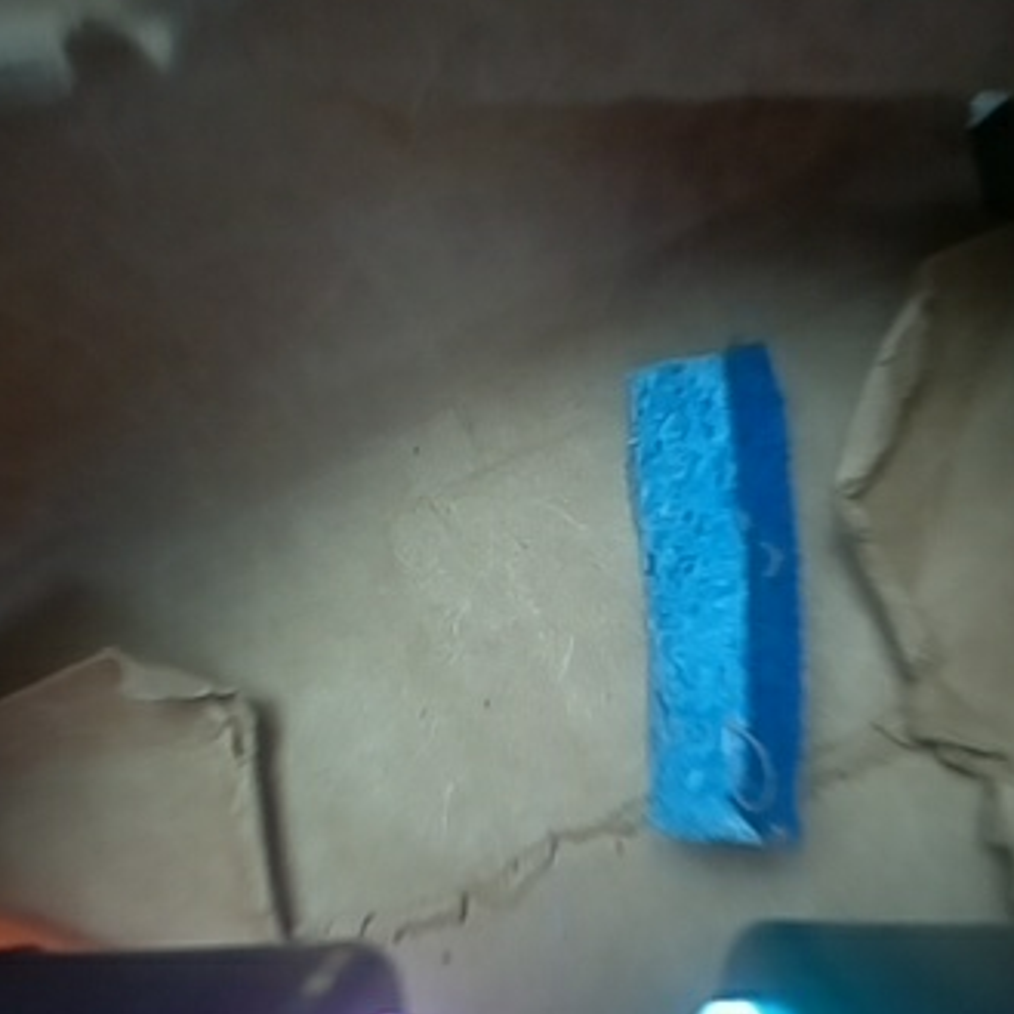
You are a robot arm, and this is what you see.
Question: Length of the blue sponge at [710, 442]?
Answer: around 6.5cm

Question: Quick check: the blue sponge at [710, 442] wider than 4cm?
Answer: No.

